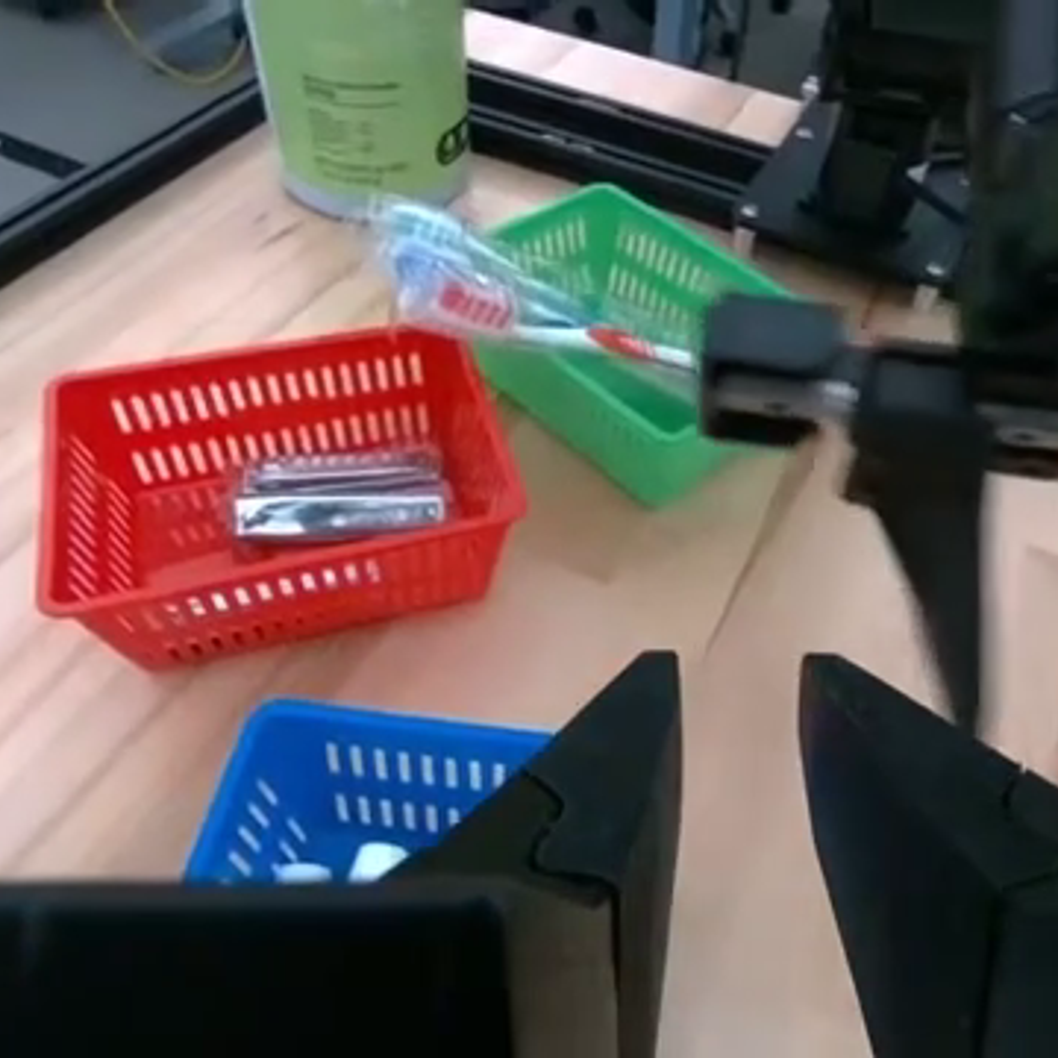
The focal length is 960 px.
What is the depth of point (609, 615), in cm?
37.0
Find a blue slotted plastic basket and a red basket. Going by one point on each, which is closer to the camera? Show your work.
Blue slotted plastic basket: pixel (345, 777), depth ~ 28.4 cm
Red basket: pixel (351, 398), depth ~ 39.2 cm
Compare the depths: 28.4 < 39.2
Closer to the camera: blue slotted plastic basket
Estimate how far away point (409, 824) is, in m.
0.296
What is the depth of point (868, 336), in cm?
50.2
